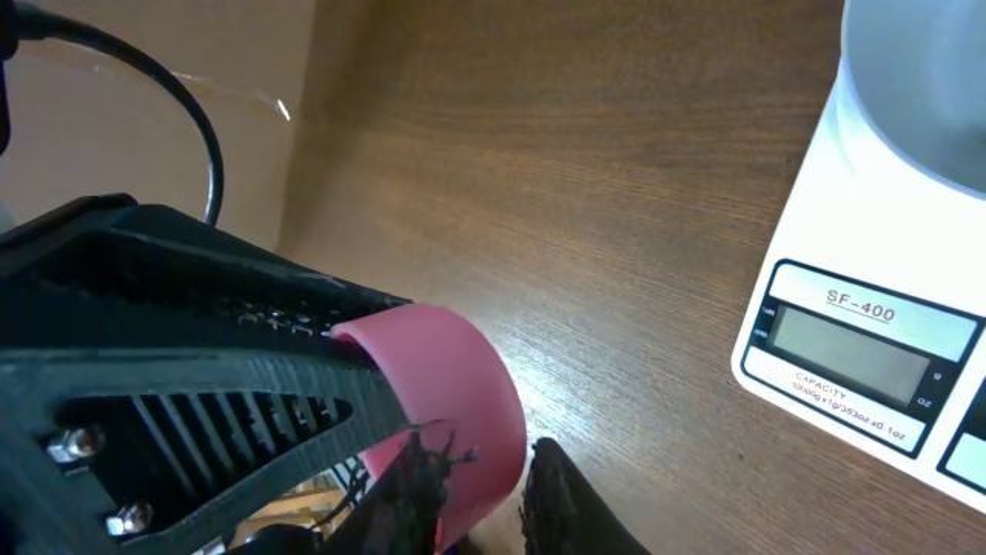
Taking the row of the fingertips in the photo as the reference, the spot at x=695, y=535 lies below it.
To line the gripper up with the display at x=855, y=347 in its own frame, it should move 5.6 inches to the right and 1.3 inches down.
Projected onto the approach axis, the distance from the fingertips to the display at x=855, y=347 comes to 3.7 inches.
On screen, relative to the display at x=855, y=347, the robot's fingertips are lower.
